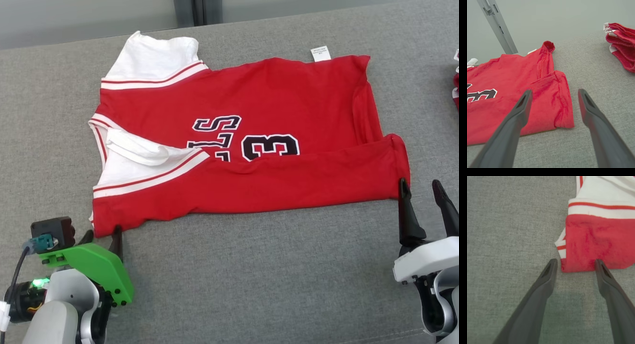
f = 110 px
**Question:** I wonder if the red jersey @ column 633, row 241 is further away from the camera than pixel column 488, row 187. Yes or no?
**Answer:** no

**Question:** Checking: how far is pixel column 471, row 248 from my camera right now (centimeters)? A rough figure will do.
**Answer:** Looks like 11 cm.

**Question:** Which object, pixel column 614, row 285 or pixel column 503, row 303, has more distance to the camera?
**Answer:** Pixel column 503, row 303, by depth.

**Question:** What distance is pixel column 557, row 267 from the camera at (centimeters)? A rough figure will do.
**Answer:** It's about 10 cm away.

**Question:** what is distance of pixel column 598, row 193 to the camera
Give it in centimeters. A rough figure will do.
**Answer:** It's roughly 11 cm from the lens.

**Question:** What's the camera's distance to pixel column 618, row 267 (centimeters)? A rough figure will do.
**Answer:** Looks like 10 cm.

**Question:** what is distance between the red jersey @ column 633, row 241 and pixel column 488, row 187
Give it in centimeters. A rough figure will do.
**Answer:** 16 cm or so.

